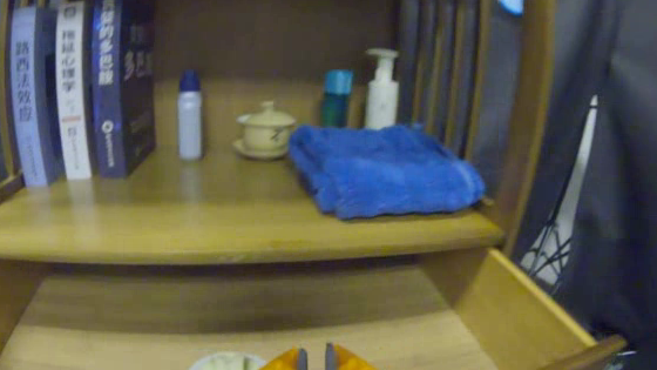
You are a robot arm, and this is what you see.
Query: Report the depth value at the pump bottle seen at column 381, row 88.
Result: 55.7 cm.
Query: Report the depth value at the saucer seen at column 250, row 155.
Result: 52.5 cm.
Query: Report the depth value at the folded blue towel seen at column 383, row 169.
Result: 36.4 cm.
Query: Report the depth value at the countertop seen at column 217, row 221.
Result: 33.7 cm.
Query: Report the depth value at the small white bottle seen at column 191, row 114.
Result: 49.3 cm.
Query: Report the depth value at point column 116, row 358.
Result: 28.6 cm.
